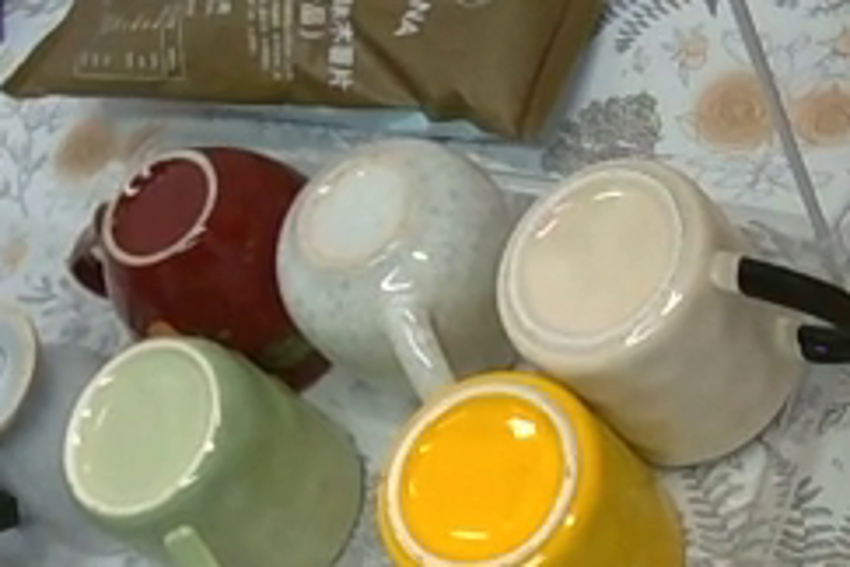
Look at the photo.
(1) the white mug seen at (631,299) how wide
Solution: Around 0.076 m
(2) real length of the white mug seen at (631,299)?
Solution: Around 0.115 m
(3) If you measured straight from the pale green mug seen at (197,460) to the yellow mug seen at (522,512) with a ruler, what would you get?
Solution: Around 0.132 m
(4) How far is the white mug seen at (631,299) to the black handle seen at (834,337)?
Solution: Around 0.078 m
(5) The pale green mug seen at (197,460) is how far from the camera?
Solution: Around 0.496 m
